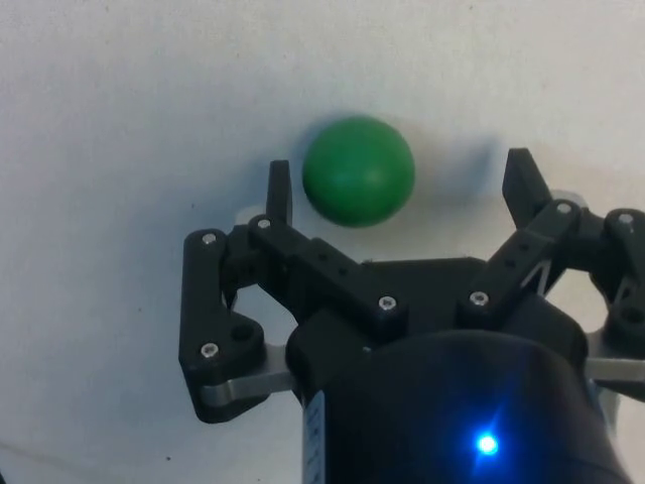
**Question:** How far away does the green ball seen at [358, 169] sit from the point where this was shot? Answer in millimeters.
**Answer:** 223 millimeters

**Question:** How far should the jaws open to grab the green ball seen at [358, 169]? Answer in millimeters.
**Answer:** 43 millimeters

